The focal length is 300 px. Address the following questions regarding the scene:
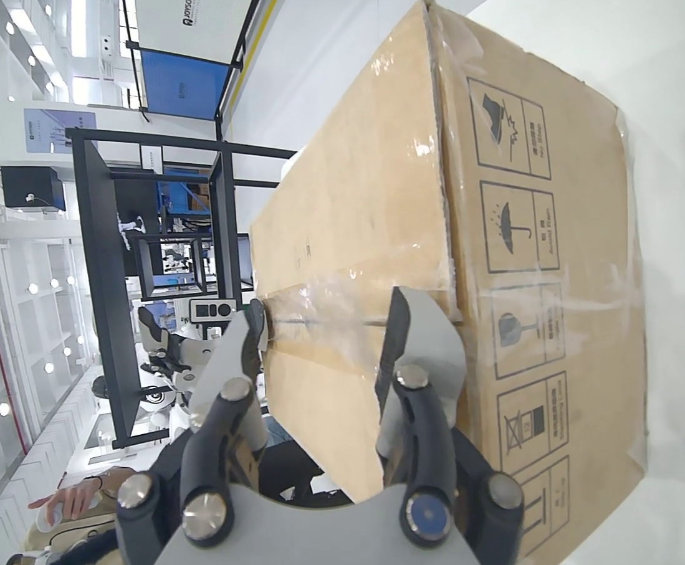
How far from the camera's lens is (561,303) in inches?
5.08

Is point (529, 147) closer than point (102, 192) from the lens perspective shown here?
Yes

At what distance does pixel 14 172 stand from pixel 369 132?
3.800m

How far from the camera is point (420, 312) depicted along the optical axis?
3.94 inches

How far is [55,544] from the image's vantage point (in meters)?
0.581

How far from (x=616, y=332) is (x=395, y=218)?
0.444ft

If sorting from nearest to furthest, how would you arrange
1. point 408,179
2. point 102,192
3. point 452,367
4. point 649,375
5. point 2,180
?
point 452,367 → point 408,179 → point 649,375 → point 102,192 → point 2,180

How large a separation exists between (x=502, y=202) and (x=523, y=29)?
21.1 centimetres

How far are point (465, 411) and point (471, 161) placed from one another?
3.50 inches

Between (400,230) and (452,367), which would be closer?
(452,367)

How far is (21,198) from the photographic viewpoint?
245.4 centimetres

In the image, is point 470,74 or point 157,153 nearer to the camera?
point 470,74

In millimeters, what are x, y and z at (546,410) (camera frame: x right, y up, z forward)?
(84, -53, 120)

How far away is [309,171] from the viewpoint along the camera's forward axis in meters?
0.204

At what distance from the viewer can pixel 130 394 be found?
764 millimetres

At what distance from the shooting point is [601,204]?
0.152 m

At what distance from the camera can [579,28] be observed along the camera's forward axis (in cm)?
19.0

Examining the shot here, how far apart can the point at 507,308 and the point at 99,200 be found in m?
0.916

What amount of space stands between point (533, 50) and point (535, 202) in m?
0.180

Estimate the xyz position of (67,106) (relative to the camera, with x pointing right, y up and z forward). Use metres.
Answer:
(-2.406, 1.541, 2.420)

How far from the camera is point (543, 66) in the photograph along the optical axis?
0.132 m

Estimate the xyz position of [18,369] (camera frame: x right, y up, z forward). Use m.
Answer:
(-4.187, -1.125, 3.416)

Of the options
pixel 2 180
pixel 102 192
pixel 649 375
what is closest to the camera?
pixel 649 375
